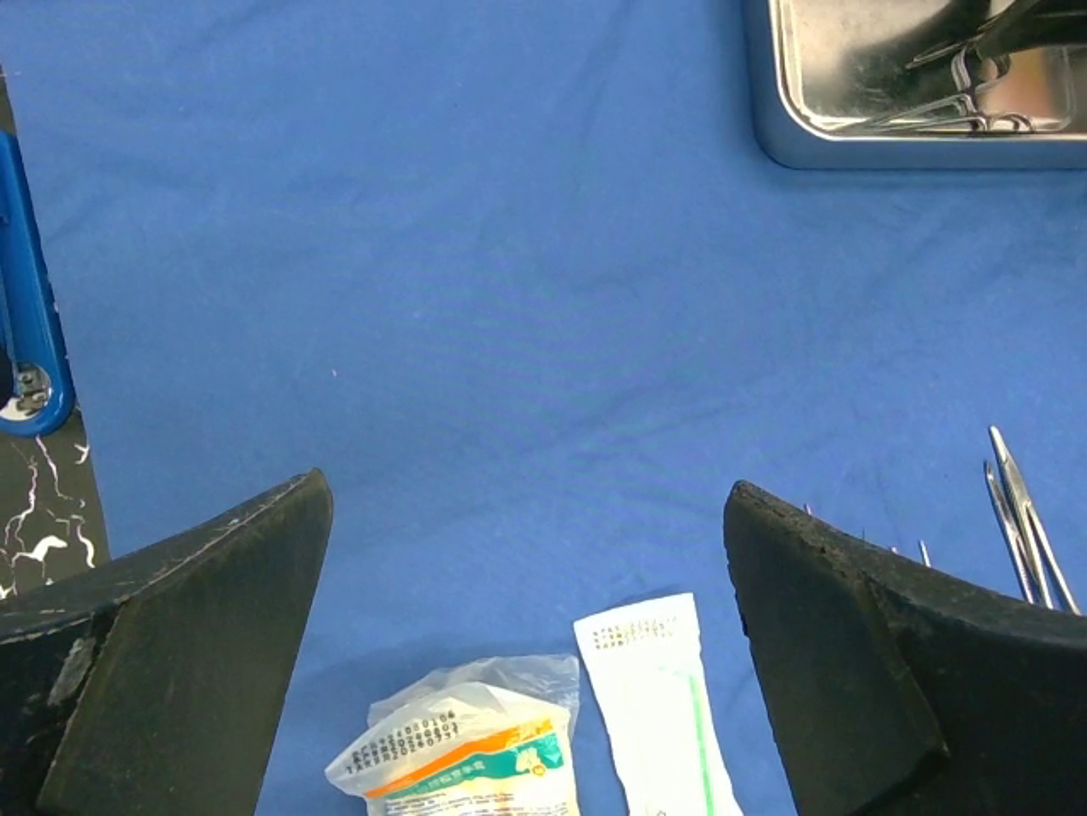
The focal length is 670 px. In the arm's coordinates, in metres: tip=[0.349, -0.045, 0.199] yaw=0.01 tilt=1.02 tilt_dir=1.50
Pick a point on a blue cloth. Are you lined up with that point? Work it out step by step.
Blue cloth: pixel (478, 259)
Where the gripper would land if lowered straight down: (485, 502)
Offset right in the picture: about -0.006 m
Offset up in the picture: about 0.123 m
Picture right, in the arm's axes = (cos(yaw), sin(yaw)) = (cos(0.01), sin(0.01)) = (1.000, 0.010)
Picture up, in the arm's axes = (-sin(yaw), cos(yaw)) = (-0.010, 1.000)
Move = offset right * picture right + offset up * picture up = -0.006 * (1.000, 0.010) + 0.123 * (-0.010, 1.000) = (-0.007, 0.123) m
Goal = tip + move = (0.349, -0.045) + (-0.007, 0.123) = (0.342, 0.078) m
Length of the move = sqrt((-0.007)^2 + 0.123^2) = 0.123 m
Lined up (within 0.02 m)? 0.123 >= 0.02, so no
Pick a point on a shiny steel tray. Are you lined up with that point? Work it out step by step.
Shiny steel tray: pixel (839, 101)
Where the gripper would land if lowered straight down: (485, 502)
Offset right in the picture: about 0.197 m
Offset up in the picture: about 0.225 m
Picture right, in the arm's axes = (cos(yaw), sin(yaw)) = (cos(0.01), sin(0.01)) = (1.000, 0.010)
Picture up, in the arm's axes = (-sin(yaw), cos(yaw)) = (-0.010, 1.000)
Move = offset right * picture right + offset up * picture up = 0.197 * (1.000, 0.010) + 0.225 * (-0.010, 1.000) = (0.195, 0.227) m
Goal = tip + move = (0.349, -0.045) + (0.195, 0.227) = (0.544, 0.182) m
Length of the move = sqrt(0.195^2 + 0.227^2) = 0.299 m
Lined up (within 0.02 m)? 0.299 >= 0.02, so no
